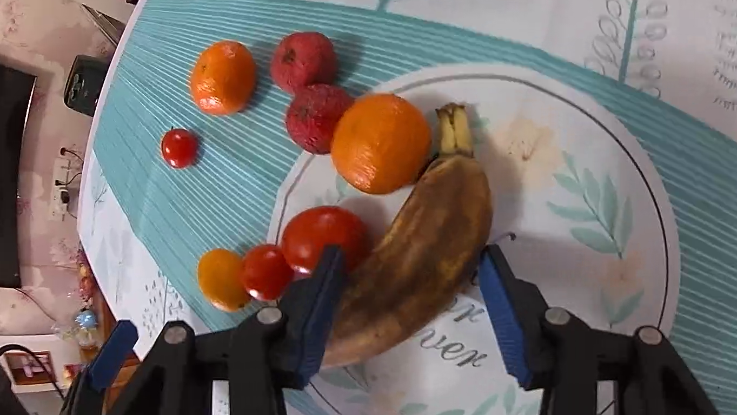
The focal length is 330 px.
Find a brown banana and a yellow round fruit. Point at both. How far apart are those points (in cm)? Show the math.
Brown banana: pixel (427, 256), depth ≈ 10.6 cm
Yellow round fruit: pixel (220, 268), depth ≈ 14.9 cm
Difference across the image ≈ 11.0 cm
Depth difference = 14.9 − 10.6 = 4.3 cm
Total distance = √(difference across the image² + depth difference²) = √(11.0² + 4.3²) = 11.8 cm
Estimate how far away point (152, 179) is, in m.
0.219
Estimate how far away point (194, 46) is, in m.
0.224
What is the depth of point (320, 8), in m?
0.180
